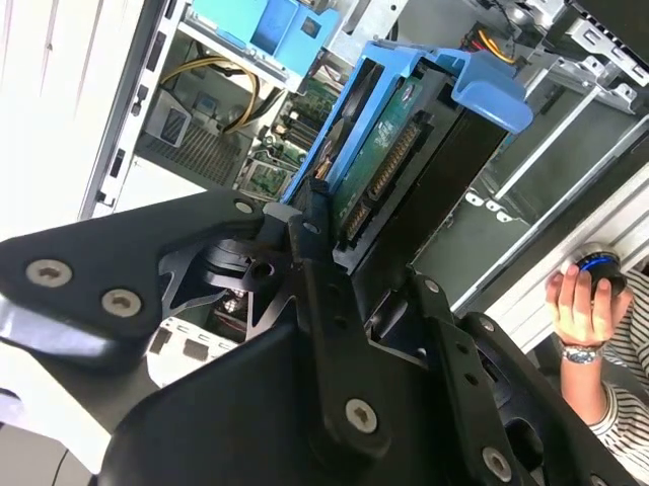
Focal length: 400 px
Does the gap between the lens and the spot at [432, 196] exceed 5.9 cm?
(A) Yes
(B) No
(A) Yes
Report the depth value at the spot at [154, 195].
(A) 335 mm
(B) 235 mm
(A) 335 mm
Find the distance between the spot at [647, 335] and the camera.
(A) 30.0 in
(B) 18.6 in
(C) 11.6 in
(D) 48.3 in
(A) 30.0 in
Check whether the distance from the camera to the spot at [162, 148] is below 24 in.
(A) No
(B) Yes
(B) Yes
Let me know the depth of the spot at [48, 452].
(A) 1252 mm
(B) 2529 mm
(A) 1252 mm
